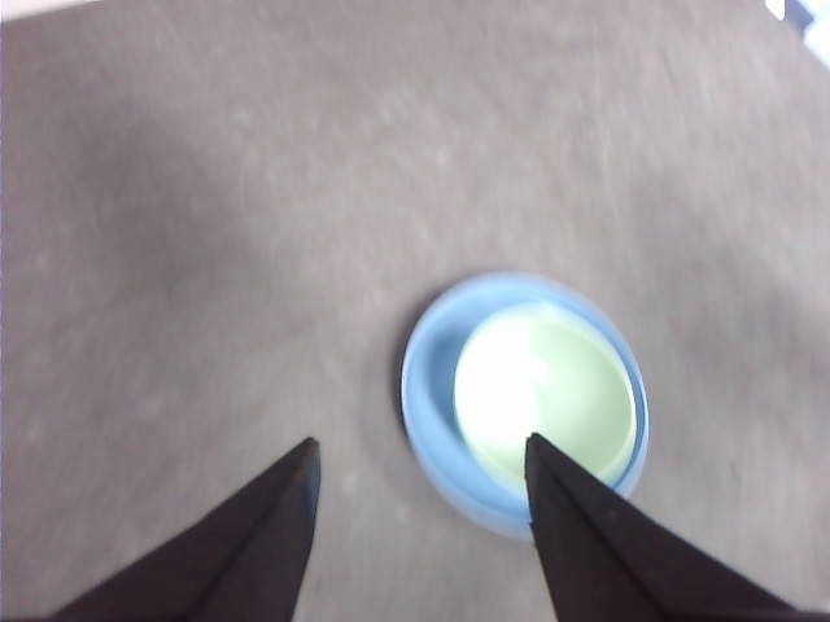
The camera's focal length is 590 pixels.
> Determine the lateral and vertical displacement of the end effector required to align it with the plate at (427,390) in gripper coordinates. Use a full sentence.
To center the plate at (427,390) on the tool axis, the gripper moves 0.1 centimetres to the right and 14.6 centimetres down.
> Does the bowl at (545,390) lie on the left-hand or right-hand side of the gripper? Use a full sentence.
The side of the gripper that the bowl at (545,390) is on is the right.
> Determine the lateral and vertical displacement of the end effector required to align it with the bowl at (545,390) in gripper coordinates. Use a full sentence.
The sideways and vertical offset from the gripper's axis to the bowl at (545,390) is 9.8 centimetres to the right and 15.9 centimetres down.
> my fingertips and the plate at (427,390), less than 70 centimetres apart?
yep
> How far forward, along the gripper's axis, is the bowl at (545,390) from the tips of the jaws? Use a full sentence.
The forward offset of the bowl at (545,390) from the gripper's fingertips along the gripper's axis is 32.5 centimetres.
